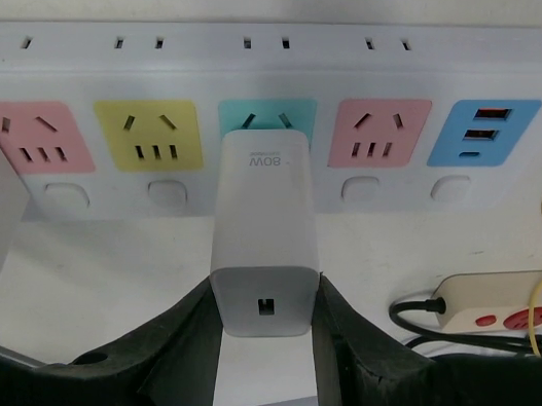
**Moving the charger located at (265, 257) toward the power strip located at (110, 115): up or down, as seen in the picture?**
Up

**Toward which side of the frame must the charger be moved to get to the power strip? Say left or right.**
Left

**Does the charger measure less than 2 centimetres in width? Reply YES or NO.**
NO

